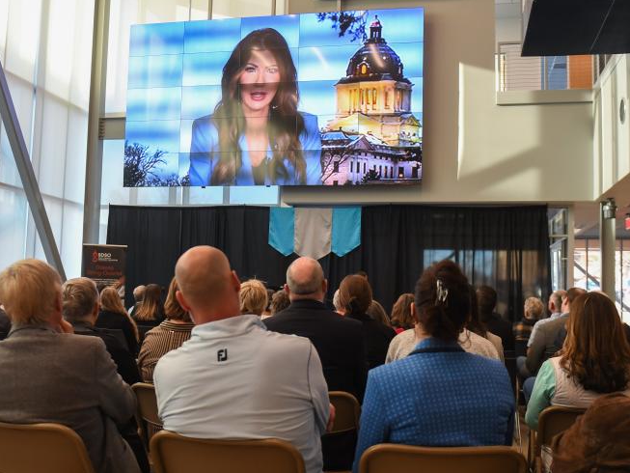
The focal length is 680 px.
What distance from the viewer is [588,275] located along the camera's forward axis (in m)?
16.2

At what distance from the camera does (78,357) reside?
2083 millimetres

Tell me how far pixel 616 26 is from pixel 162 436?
6.37 metres

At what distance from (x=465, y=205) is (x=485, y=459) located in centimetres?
875

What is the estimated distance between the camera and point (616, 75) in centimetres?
857

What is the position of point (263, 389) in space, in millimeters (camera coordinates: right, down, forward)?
(-144, 429, 1887)

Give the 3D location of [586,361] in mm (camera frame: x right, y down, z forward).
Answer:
(1081, 500, 2767)

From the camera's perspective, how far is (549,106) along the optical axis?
9905 mm

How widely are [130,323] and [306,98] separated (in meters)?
6.35

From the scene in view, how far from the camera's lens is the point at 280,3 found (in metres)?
11.1

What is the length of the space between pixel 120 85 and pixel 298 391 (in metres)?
10.8

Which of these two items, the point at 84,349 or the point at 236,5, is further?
the point at 236,5

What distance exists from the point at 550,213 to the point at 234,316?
949cm

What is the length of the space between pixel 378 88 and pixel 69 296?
7.66 metres

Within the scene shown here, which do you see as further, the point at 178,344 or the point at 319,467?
the point at 178,344

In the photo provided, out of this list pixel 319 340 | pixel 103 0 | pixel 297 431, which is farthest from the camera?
pixel 103 0

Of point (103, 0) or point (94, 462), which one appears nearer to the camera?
point (94, 462)

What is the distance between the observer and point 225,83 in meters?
10.5

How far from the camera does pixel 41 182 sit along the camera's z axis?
34.6ft

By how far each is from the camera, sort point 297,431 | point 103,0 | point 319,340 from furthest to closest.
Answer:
point 103,0
point 319,340
point 297,431

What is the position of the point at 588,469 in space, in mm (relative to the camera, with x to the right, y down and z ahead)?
(664, 566, 1678)

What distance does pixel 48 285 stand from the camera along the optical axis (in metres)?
2.18

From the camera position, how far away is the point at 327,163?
10103 millimetres
